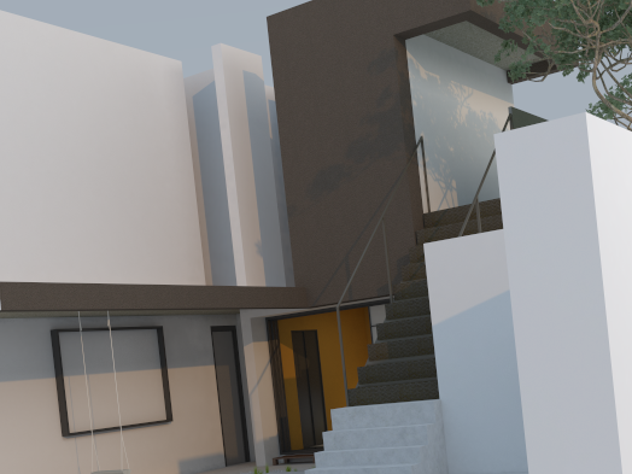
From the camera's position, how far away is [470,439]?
33.2 feet

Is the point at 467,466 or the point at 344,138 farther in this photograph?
the point at 344,138

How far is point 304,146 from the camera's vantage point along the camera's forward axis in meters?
13.9

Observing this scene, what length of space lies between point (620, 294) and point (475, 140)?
937cm

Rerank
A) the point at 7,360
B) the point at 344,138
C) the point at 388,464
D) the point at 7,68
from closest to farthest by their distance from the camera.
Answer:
the point at 388,464
the point at 7,360
the point at 7,68
the point at 344,138

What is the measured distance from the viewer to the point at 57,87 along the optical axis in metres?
13.3

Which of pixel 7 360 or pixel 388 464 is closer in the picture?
pixel 388 464

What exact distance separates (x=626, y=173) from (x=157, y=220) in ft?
30.4

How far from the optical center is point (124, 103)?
47.2 feet

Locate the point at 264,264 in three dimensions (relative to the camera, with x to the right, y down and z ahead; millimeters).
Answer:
(-719, 386, 15064)

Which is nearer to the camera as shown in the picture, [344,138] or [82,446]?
[82,446]

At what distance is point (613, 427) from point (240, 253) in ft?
31.6

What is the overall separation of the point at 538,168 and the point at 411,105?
25.6 feet

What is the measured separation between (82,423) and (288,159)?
4.28 m

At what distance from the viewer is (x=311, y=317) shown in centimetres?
1588

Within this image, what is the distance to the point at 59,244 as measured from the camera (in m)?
12.9

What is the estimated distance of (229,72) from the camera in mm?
15110

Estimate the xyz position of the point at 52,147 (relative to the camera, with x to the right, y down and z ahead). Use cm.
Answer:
(-321, -109, 1308)

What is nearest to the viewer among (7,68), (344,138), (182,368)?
(7,68)

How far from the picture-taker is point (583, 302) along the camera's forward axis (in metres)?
5.54

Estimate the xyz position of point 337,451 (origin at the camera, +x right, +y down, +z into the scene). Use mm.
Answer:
(216, 2076, 10251)

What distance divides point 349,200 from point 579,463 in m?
8.19

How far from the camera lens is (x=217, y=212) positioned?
16.0 meters
